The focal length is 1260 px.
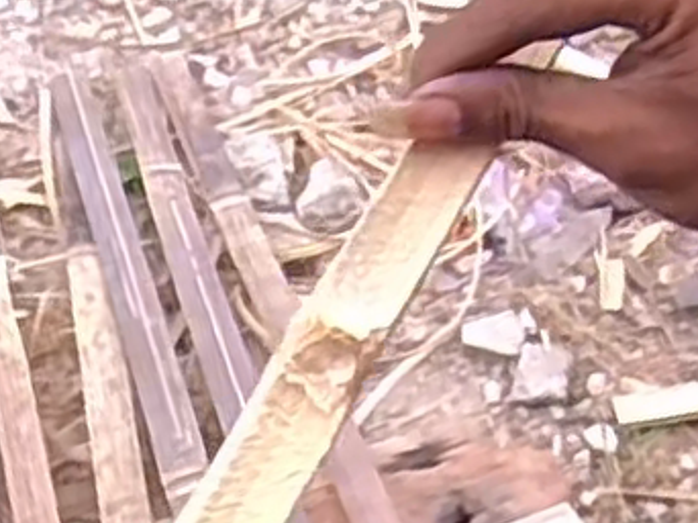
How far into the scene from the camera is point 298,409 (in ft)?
1.012

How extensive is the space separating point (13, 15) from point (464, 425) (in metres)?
0.529

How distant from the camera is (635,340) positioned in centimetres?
90.5

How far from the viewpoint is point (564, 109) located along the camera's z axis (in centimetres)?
31.4

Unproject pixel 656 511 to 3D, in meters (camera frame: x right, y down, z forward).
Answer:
(0.200, 0.163, 0.817)

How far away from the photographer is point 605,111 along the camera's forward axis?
12.23 inches

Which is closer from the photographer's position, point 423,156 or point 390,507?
point 423,156

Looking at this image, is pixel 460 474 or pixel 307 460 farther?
pixel 460 474

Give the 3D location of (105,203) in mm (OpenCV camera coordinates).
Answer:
(-173, -42, 927)

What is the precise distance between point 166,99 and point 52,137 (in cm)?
9.3

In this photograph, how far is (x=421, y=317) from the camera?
91.3 cm

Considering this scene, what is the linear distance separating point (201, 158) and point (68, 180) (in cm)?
9.7

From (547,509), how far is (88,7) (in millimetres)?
610

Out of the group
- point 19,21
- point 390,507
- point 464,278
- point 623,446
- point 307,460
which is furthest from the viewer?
point 19,21

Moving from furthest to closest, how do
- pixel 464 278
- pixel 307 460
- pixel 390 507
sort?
pixel 464 278, pixel 390 507, pixel 307 460

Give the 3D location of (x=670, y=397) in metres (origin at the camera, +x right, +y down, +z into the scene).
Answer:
(0.223, 0.095, 0.866)

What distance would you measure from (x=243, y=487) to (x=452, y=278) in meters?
0.630

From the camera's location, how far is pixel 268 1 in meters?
1.120

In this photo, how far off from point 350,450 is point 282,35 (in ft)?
1.464

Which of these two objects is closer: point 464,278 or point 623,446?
point 623,446

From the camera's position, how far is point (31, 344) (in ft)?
2.904

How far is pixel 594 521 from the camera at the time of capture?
809 mm

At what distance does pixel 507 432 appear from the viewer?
34.36 inches
